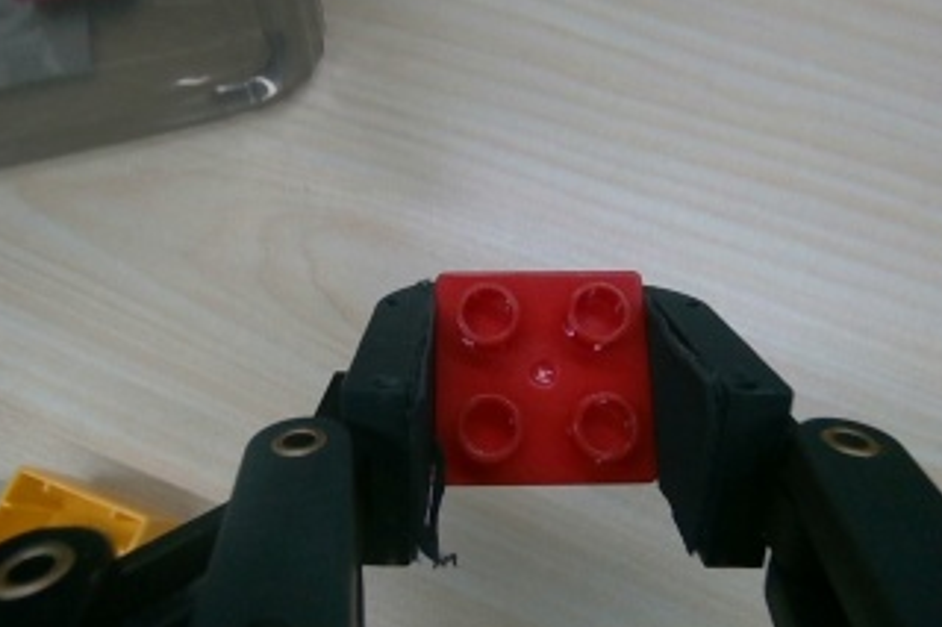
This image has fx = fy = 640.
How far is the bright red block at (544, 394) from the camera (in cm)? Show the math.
True span ≈ 3.0 cm
Edges: (543, 276), (546, 482)
Span in pixels = √((546 − 543)² + (482 − 276)²) = 206 px
Depth = focal length × true span / span in pixels = 640 × 3.0 / 206 = 9.3 cm
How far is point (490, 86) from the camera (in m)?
0.206
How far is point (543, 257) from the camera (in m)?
0.182
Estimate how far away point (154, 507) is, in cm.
15.4
